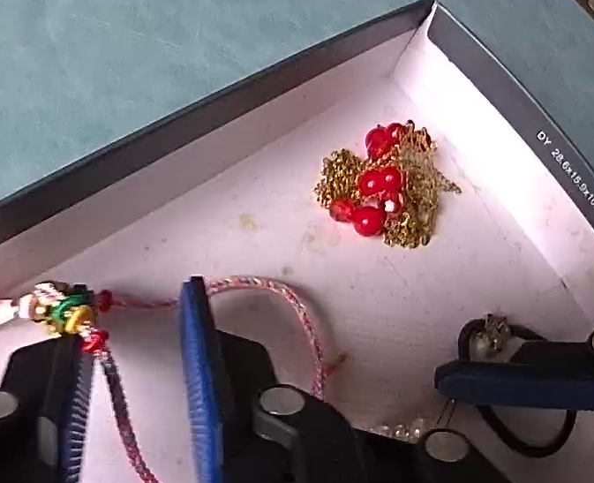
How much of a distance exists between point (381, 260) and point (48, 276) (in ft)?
0.33

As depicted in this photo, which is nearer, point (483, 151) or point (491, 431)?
point (491, 431)

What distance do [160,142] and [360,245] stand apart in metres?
0.07

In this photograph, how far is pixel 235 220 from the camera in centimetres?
15.7

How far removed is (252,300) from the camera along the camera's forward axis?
149 mm

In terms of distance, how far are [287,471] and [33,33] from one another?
16.3cm

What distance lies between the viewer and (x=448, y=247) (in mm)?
183

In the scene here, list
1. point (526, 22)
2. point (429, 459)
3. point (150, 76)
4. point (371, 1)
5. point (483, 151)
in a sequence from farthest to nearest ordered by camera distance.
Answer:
point (526, 22)
point (371, 1)
point (483, 151)
point (150, 76)
point (429, 459)

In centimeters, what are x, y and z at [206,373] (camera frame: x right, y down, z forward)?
(-1.4, 2.2, 9.0)

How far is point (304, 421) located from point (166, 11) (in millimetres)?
164

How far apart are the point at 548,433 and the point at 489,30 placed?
7.77 inches

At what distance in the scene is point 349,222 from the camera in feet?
0.55

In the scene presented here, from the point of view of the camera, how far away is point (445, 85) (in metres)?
0.20

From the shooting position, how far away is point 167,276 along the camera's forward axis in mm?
142

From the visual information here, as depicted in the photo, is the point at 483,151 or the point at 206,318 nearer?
the point at 206,318

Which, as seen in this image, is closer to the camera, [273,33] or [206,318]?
[206,318]

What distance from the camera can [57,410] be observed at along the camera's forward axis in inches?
3.05

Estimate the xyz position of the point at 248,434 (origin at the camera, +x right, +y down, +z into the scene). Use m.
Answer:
(-0.006, 0.030, 0.080)

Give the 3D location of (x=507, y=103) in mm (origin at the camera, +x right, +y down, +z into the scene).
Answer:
(78, -45, 181)

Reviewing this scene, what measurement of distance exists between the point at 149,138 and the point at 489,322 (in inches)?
4.76

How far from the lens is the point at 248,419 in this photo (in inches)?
3.26

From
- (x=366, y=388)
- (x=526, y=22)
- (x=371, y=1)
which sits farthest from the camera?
(x=526, y=22)

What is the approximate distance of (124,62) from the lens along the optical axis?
0.17 metres
